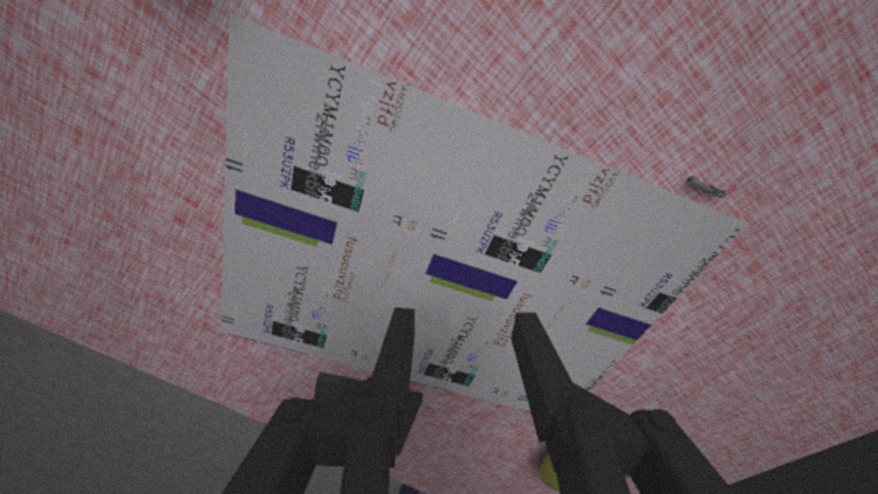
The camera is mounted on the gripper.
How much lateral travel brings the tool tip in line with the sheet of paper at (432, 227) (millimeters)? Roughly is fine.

Left 12mm.

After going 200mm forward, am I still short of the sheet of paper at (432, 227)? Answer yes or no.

No.

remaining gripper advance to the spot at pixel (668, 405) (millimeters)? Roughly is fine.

101mm.

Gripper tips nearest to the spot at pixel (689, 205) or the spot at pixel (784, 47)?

The spot at pixel (689, 205).

